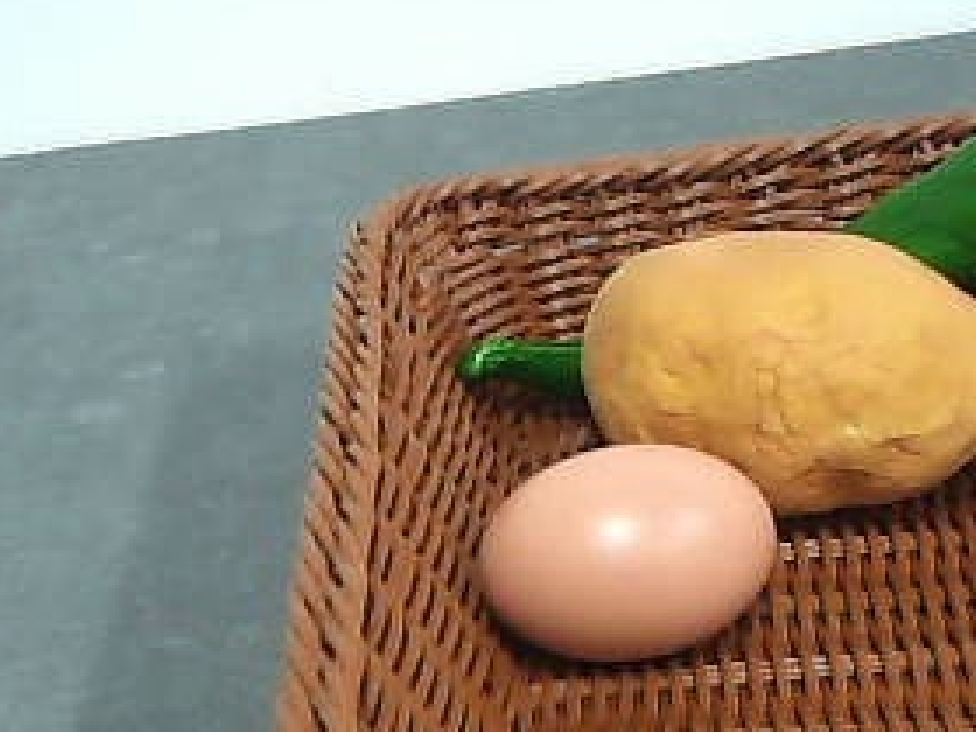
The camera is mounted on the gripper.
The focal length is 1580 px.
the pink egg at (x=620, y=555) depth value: 31 centimeters
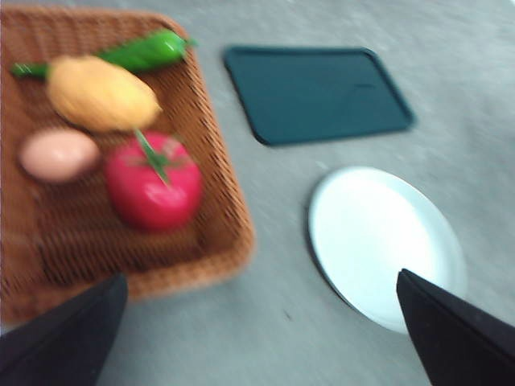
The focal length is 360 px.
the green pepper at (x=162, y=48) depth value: 37 centimeters
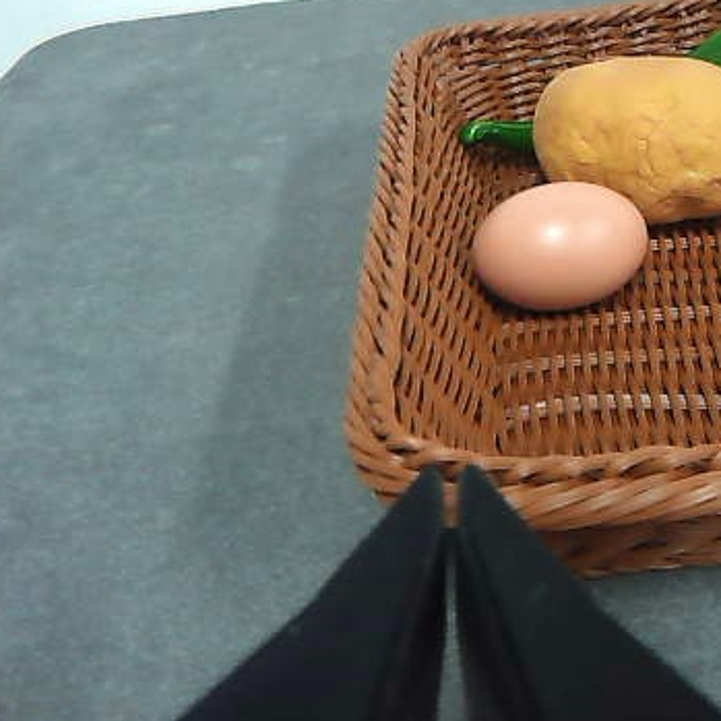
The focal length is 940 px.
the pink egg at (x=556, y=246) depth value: 31 centimeters
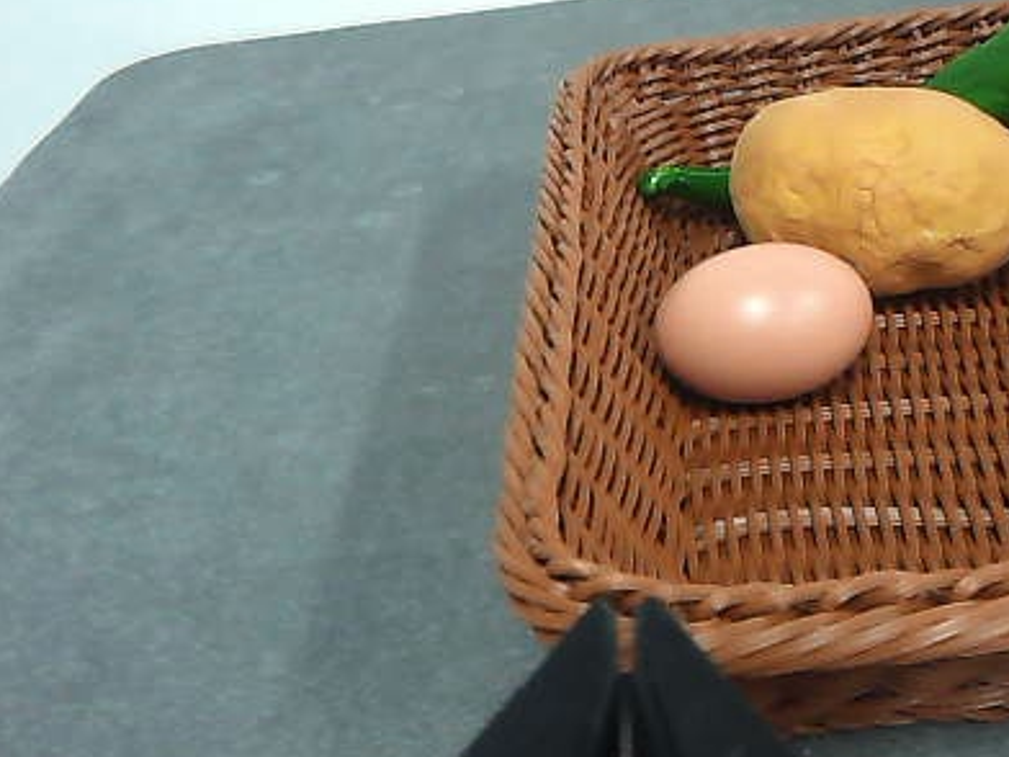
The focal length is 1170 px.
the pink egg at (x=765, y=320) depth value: 31 centimeters
